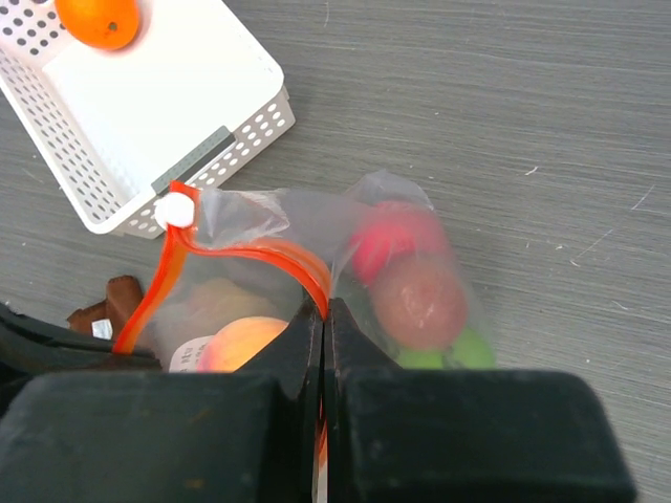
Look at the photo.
Which of pixel (622,200) or pixel (380,43) is the shorter distance from the camera?
pixel (622,200)

distance from camera to pixel (243,131) in m?
around 0.359 m

closest to cam between pixel (579,407) and pixel (420,160)?
pixel (579,407)

Guess how far pixel (559,116) is from the lens. I need it in m.
around 0.371 m

Please tell me the depth of pixel (203,184) as seen from the camera. I need it in m.
around 0.390 m

